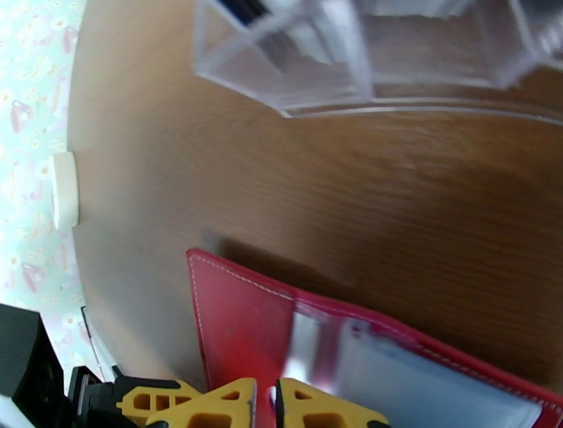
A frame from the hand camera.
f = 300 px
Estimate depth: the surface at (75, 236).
39.8 cm
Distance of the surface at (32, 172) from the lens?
38.5 cm
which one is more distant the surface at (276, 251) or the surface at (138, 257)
the surface at (138, 257)
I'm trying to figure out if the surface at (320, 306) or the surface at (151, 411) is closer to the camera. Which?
the surface at (320, 306)
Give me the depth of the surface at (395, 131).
7.0 cm
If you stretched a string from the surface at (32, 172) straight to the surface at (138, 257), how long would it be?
42.1 cm
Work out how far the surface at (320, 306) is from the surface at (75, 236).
46.5 cm
